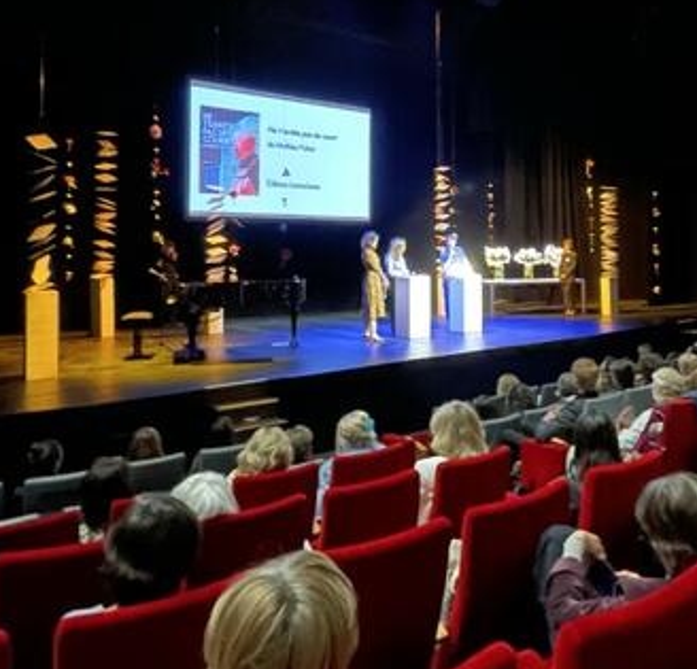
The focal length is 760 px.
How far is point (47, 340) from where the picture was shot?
7055 millimetres

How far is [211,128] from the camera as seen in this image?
9039 mm

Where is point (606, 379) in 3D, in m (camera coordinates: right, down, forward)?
(1.97, 0.34, 5.64)

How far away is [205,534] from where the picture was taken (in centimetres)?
245

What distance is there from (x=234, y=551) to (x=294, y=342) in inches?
247

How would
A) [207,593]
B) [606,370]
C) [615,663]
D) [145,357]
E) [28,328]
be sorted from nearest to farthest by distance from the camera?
[615,663] → [207,593] → [606,370] → [28,328] → [145,357]

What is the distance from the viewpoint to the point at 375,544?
6.45 feet

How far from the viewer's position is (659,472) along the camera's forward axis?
2.86m

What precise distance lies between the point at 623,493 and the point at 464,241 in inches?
461

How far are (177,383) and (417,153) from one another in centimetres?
816

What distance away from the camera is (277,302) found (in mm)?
13355

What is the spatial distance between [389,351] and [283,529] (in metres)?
5.39

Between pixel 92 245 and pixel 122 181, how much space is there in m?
1.02

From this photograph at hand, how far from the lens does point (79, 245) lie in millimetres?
10909

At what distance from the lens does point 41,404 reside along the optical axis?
222 inches

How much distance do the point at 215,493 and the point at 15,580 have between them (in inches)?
25.6

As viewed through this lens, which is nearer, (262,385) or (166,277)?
(262,385)

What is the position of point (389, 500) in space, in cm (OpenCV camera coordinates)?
(16, 58, 284)

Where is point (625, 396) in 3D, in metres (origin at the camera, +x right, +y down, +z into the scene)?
(1.74, 0.39, 4.65)

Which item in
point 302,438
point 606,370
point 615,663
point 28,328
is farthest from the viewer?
point 28,328

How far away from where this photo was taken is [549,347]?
8505mm

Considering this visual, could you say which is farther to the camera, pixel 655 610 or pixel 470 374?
pixel 470 374

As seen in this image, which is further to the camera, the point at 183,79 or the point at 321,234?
the point at 321,234
